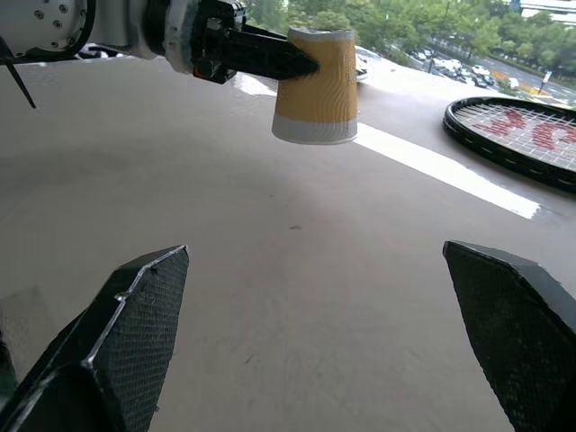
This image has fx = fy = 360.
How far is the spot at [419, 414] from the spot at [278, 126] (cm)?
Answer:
22.7 cm
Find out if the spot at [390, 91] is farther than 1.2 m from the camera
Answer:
no
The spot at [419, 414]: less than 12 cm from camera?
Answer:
no
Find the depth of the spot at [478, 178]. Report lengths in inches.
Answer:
13.8 in
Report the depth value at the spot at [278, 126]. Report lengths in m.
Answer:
0.300 m
